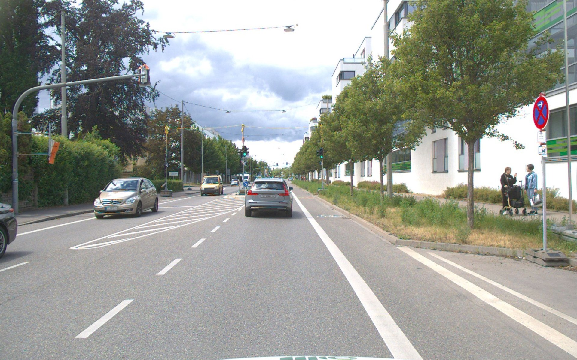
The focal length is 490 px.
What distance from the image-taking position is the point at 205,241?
1167 cm

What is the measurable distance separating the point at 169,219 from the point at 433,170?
80.3 ft

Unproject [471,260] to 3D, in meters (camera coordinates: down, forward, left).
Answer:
(1.49, 9.13, -3.36)

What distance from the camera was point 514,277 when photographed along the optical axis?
751cm

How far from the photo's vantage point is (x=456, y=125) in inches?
462

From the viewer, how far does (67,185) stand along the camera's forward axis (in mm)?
25245

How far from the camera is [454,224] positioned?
41.0 ft

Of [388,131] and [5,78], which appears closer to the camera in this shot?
[388,131]

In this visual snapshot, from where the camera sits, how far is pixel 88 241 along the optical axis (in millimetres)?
12288

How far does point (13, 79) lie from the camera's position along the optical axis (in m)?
43.1

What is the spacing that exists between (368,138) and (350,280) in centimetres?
1384

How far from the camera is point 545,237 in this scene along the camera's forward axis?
33.3ft

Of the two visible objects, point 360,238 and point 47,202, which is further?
point 47,202

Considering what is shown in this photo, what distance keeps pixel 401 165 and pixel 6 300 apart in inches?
1783

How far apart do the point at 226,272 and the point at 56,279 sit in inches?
102

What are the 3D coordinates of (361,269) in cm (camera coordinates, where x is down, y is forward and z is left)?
(151, 831, -117)

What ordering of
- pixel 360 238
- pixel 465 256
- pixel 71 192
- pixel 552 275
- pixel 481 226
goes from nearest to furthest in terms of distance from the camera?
pixel 552 275
pixel 465 256
pixel 481 226
pixel 360 238
pixel 71 192

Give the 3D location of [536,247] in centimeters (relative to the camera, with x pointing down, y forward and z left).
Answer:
(126, 906, -455)

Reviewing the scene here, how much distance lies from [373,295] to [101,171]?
90.2 ft

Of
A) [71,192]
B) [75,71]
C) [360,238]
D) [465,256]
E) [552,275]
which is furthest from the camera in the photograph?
[75,71]

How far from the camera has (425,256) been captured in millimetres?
9584

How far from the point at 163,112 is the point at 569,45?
202 ft

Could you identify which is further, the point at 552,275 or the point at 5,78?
the point at 5,78
